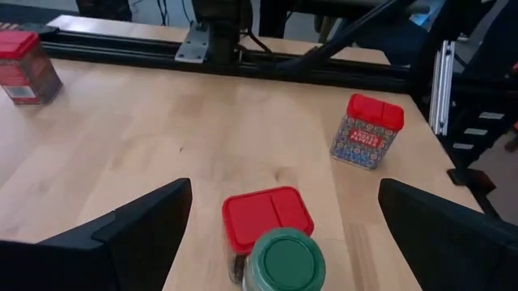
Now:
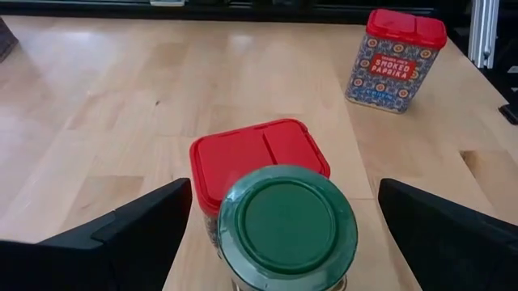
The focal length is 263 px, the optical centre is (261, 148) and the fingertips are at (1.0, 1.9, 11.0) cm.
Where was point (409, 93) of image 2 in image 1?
[378, 156]
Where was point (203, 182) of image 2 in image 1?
[233, 232]
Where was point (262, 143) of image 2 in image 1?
[270, 204]
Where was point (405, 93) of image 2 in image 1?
[374, 156]
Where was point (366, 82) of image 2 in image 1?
[346, 145]
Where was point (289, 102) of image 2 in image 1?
[286, 155]
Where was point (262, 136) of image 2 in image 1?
[270, 198]
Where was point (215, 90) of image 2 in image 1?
[227, 140]
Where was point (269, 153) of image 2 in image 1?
[275, 213]
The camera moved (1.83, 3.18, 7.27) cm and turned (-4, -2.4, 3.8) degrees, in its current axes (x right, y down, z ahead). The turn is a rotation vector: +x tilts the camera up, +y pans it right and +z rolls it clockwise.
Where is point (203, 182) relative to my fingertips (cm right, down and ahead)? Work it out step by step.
Match in image 1: (233, 232)
Lens distortion: small
Without the rotation = (233, 232) rotated by (4, 2.4, -3.8) degrees = (249, 213)
Parallax in x = 249 − 203 = 46 px
Pixels from centre = 249 − 261 = -12 px
Depth = (focal length × move right − pixels from centre × move ahead) ÷ parallax = (263 × 1.83 − (-12) × 7.27) ÷ 46 = (481.29 − (-87.24)) ÷ 46 = 568.53 ÷ 46 = 12.4 cm
Right of the camera = (x − centre x) × depth ÷ focal length = (203 − 261) × 12.4 ÷ 263 = -2.7 cm
Down from the camera = (y − centre y) × depth ÷ focal length = (182 − 148) × 12.4 ÷ 263 = 1.6 cm
Offset = (right, down, depth) − fingertips = (-2.7, 1.6, 12.4) − (1.0, 1.9, 11.0) = (-3.7, -0.3, 1.4) cm
Would closing now pinch that exact spot? maybe
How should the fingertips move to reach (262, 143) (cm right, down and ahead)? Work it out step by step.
Match in image 1: (270, 204)
Lens distortion: small
Without the rotation = (270, 204) rotated by (4, 2.4, -3.8) degrees = (284, 184)
Parallax in y = 184 − 143 = 41 px
Pixels from centre = 184 − 148 = 36 px
Depth = (focal length × move down − pixels from centre × move ahead) ÷ parallax = (263 × 3.18 − 36 × 7.27) ÷ 41 = (836.34 − 261.72) ÷ 41 = 574.62 ÷ 41 = 14.0 cm
Right of the camera = (x − centre x) × depth ÷ focal length = (262 − 261) × 14.0 ÷ 263 = 0.1 cm
Down from the camera = (y − centre y) × depth ÷ focal length = (143 − 148) × 14.0 ÷ 263 = -0.3 cm
Offset = (right, down, depth) − fingertips = (0.1, -0.3, 14.0) − (1.0, 1.9, 11.0) = (-0.9, -2.2, 3.0) cm
Would closing now pinch that exact spot? no
